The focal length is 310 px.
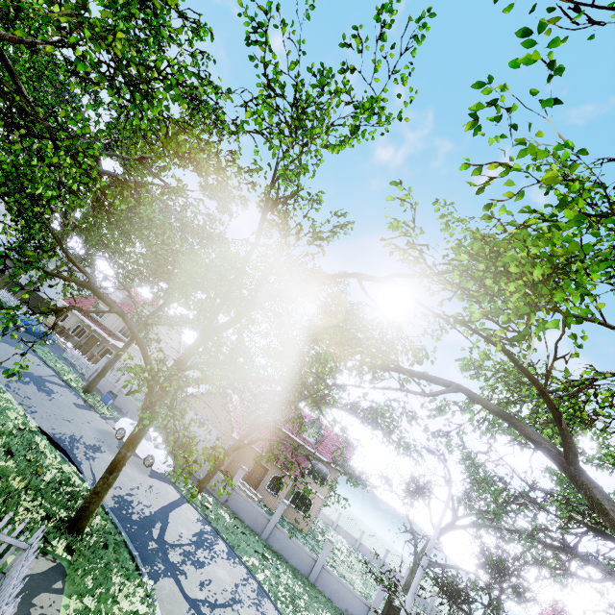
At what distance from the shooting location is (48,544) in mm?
8047

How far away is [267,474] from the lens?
2903 cm

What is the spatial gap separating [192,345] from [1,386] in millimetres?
11578

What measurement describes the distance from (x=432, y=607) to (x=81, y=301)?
53399 mm

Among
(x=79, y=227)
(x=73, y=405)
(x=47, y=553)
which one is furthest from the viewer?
(x=73, y=405)

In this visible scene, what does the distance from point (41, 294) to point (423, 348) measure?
55162mm

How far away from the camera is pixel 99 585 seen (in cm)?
786

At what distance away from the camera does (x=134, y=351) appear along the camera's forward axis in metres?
34.6

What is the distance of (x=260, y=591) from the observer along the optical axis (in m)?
13.8

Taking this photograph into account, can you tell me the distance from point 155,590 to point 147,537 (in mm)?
2601

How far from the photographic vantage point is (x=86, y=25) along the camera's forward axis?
4.11 metres

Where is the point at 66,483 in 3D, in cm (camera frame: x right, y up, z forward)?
(-857, -628, 1095)

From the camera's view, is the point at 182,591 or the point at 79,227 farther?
the point at 79,227

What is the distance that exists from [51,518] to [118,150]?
13.1 meters

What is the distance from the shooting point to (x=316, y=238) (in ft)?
23.9

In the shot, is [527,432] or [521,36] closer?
[521,36]

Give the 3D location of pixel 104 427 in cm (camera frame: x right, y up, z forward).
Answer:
(-1279, -753, 1934)

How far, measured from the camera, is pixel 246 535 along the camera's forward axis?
1888 centimetres

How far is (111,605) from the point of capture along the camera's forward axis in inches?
303

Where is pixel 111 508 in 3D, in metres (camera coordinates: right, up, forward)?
(-7.51, -7.73, 11.81)

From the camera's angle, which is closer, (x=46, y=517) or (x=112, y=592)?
(x=112, y=592)

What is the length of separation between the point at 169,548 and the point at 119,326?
94.5 feet

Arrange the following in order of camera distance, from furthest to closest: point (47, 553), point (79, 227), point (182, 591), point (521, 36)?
point (79, 227) → point (182, 591) → point (47, 553) → point (521, 36)
